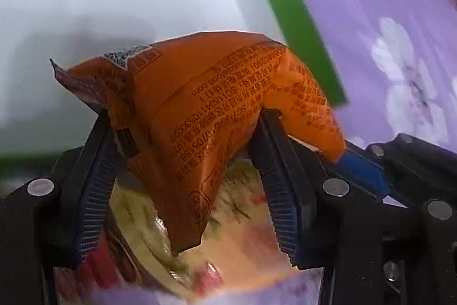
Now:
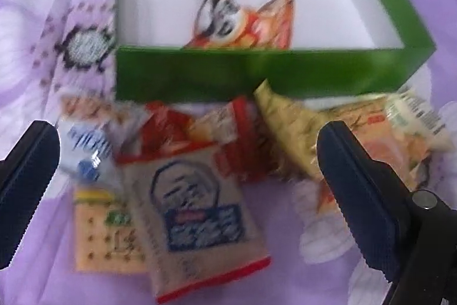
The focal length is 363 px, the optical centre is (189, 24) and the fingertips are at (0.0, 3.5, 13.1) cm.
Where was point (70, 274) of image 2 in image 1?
out of view
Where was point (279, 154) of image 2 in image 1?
[135, 265]
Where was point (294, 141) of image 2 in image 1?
[154, 250]
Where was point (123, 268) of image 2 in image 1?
out of view
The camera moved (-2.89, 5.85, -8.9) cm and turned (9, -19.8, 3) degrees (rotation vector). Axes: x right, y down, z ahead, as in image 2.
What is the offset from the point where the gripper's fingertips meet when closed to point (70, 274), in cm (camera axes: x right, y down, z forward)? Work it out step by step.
Same point in image 1: out of view, so can't triangulate
Depth ≈ 16.9 cm
Right of the camera ≈ -7.0 cm
Down from the camera ≈ 14.8 cm
Offset = (right, down, depth) - fingertips = (-7.0, 14.8, 16.9) - (0.0, 3.5, 13.1) = (-7.0, 11.3, 3.8) cm
Between the fingers? no
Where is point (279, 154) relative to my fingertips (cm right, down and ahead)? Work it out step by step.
Same point in image 1: (135, 265)
Lens distortion: too large to triangulate
Depth ≈ 21.4 cm
Right of the camera ≈ 5.7 cm
Down from the camera ≈ 8.2 cm
Offset = (right, down, depth) - fingertips = (5.7, 8.2, 21.4) - (0.0, 3.5, 13.1) = (5.7, 4.7, 8.3) cm
Between the fingers? no
